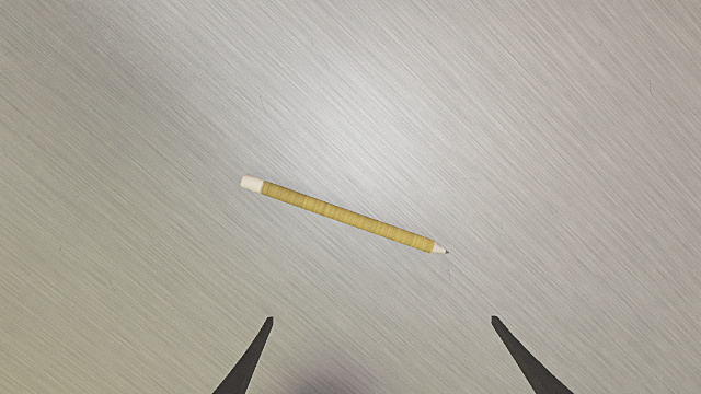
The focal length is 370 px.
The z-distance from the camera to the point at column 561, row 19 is 20.2 centimeters.
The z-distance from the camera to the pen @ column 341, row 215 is 21.9 centimeters.
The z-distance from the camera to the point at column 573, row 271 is 23.0 centimeters.
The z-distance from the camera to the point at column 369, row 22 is 20.5 centimeters.
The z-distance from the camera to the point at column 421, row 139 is 21.7 centimeters.
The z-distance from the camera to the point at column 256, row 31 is 20.8 centimeters.
